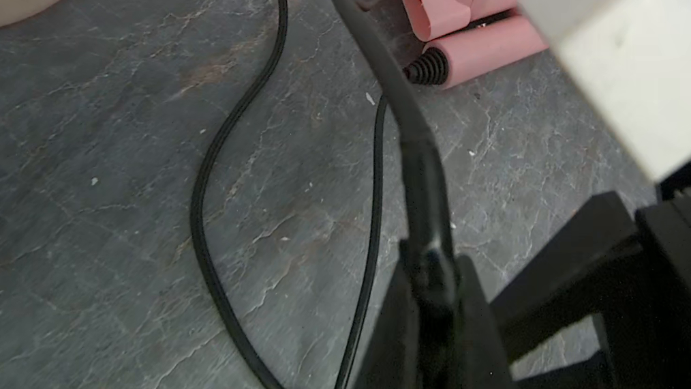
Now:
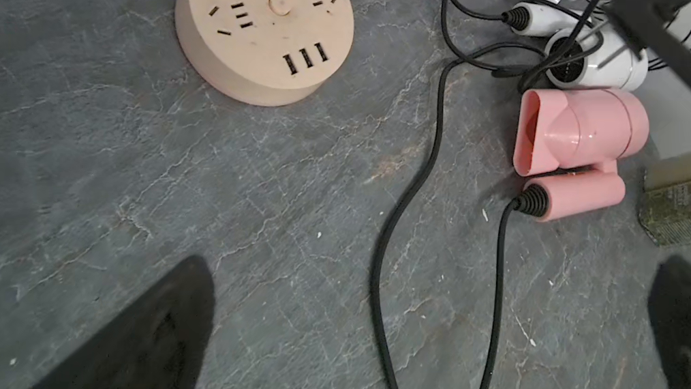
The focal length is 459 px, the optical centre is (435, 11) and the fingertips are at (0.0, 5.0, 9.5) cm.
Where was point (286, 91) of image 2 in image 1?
out of view
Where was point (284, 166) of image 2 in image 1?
[18, 106]
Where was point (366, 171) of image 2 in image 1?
[170, 85]
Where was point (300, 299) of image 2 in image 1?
[68, 271]
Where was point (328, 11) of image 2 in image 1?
out of view
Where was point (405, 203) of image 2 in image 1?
[241, 111]
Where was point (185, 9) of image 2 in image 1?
out of view
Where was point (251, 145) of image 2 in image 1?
out of view
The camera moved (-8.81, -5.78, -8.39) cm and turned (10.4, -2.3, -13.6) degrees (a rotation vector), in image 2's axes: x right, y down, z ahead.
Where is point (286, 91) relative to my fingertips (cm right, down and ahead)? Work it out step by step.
Match in image 1: out of view, so can't triangulate
Depth by eye ≈ 27.6 cm
Right of the camera ≈ -8.9 cm
Down from the camera ≈ 4.5 cm
Offset = (right, down, depth) − fingertips = (-8.9, 4.5, 27.6) − (0.0, 5.0, 9.5) = (-8.9, -0.5, 18.1) cm
Would the fingertips close on that exact spot? no
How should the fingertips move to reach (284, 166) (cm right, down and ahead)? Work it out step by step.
Match in image 1: (18, 106)
Lens distortion: small
Without the rotation = (18, 106) rotated by (-10.4, 2.3, 13.6) degrees = (17, 90)
Shift in x = 17 − 284 = -267 px
Pixels from centre = 17 − 435 = -418 px
Depth = (focal length × move right − pixels from centre × move ahead) / shift = (459 × (-8.81) − (-418) × (-8.39)) / (-267) = (-4043.79 − 3507.02) / (-267) = -7550.81 / (-267) = 28.3 cm
Right of the camera ≈ -9.3 cm
Down from the camera ≈ 8.9 cm
Offset = (right, down, depth) − fingertips = (-9.3, 8.9, 28.3) − (0.0, 5.0, 9.5) = (-9.3, 3.9, 18.8) cm
Would the fingertips close on that exact spot? no
